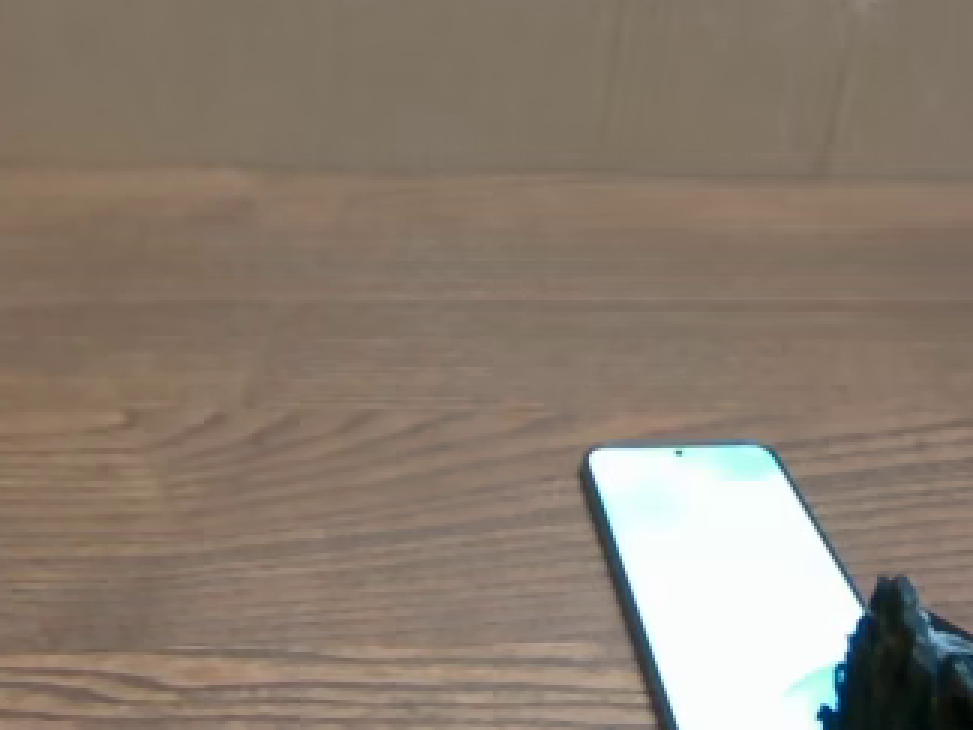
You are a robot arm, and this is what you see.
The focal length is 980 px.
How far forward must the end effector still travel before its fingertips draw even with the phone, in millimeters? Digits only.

172

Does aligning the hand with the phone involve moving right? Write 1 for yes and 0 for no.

1

